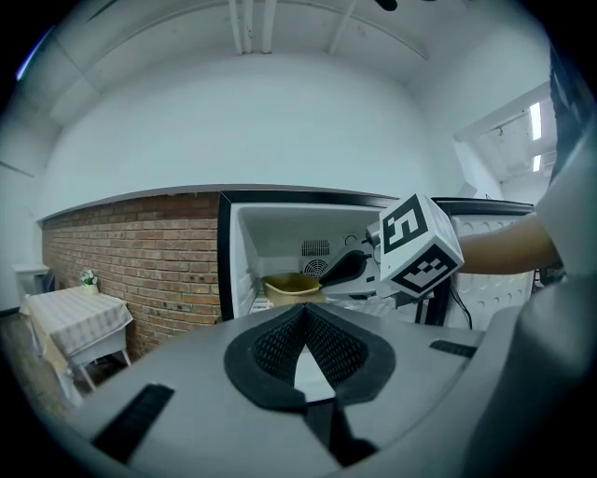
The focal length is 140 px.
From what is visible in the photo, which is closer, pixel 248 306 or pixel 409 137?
pixel 248 306

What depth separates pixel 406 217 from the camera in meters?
0.121

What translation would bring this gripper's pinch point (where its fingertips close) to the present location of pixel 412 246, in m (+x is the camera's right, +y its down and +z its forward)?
(0.088, -0.045, -0.009)

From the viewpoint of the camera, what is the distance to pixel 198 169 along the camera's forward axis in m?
0.559

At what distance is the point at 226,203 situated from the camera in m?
0.206

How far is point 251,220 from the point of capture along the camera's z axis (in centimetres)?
25.3

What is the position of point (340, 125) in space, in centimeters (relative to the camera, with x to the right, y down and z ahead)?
(24.9, -68.2, 71.3)

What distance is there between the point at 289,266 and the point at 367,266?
0.279 metres

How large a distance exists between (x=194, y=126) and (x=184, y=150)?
0.542ft

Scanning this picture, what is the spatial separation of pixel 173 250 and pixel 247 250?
71.5 cm

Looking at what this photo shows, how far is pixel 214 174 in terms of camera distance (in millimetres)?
575

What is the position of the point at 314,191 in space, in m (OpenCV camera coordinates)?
(0.024, -0.073, 0.221)

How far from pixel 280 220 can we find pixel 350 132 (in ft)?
2.737

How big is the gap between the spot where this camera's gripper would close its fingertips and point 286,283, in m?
0.301

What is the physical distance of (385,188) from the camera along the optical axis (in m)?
0.751

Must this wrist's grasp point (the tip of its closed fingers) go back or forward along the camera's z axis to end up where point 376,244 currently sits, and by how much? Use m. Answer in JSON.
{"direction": "forward", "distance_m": 0.055}

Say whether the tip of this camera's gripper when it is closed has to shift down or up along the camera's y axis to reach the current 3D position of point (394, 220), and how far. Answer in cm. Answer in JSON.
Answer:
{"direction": "up", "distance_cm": 7.1}

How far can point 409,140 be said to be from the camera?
0.835 metres

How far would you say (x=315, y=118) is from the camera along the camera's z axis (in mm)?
685

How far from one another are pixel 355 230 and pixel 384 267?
336mm

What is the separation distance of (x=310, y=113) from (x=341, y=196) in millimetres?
807

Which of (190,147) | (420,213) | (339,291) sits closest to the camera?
(420,213)

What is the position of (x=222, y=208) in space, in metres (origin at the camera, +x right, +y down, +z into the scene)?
(-0.123, -0.045, 0.205)

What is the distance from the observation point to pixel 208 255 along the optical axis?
2.217 ft

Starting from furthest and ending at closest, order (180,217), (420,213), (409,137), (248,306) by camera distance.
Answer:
(409,137)
(180,217)
(248,306)
(420,213)

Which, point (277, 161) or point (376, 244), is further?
point (277, 161)

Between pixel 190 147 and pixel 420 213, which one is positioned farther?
pixel 190 147
